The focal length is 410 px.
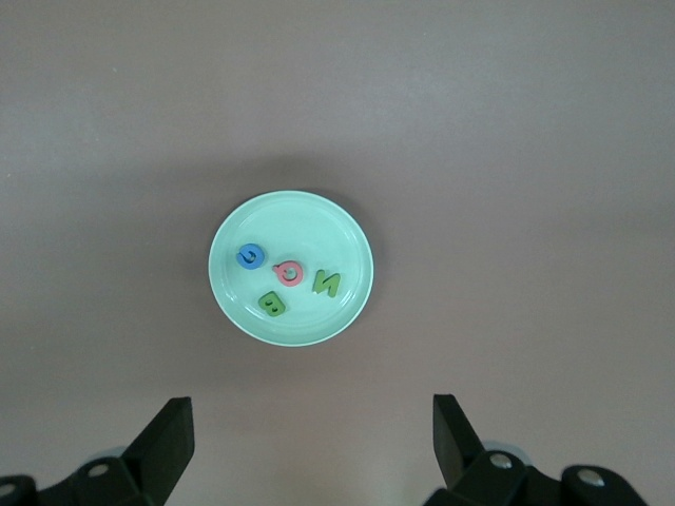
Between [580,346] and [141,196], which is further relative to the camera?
[580,346]

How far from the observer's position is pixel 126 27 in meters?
0.441

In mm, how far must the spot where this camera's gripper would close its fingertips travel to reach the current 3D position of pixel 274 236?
355

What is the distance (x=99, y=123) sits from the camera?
469 mm

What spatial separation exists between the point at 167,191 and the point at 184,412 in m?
0.405

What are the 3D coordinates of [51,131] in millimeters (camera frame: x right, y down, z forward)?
(-336, -144, 471)

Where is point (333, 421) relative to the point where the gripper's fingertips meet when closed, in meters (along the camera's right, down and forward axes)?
(0.002, 0.180, 0.421)

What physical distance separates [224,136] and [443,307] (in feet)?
1.133

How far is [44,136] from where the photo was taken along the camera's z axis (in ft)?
1.550

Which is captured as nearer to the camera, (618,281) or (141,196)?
(141,196)

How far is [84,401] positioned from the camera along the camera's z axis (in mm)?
575

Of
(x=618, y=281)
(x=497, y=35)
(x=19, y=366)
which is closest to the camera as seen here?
(x=497, y=35)

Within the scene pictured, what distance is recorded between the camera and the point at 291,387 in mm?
569

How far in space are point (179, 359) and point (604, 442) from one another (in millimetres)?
626

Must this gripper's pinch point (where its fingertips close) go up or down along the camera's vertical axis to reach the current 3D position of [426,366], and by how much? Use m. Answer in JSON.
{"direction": "down", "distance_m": 0.094}

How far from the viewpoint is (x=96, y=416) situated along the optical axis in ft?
1.913

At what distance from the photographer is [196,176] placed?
0.486m

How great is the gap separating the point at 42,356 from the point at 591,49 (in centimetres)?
78.6

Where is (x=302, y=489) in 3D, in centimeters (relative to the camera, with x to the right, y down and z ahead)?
(-5.8, 36.1, 62.1)

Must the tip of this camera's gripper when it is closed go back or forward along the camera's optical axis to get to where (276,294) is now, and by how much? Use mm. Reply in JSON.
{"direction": "forward", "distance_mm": 360}

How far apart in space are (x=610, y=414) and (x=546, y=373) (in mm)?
124

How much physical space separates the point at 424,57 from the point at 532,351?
403 millimetres

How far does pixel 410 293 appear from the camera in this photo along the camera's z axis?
1.735ft

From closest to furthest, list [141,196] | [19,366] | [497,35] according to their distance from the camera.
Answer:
[497,35]
[141,196]
[19,366]

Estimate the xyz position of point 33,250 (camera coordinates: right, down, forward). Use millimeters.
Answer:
(-388, -5, 511)

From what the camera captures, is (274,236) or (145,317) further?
(145,317)

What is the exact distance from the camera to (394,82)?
45.7cm
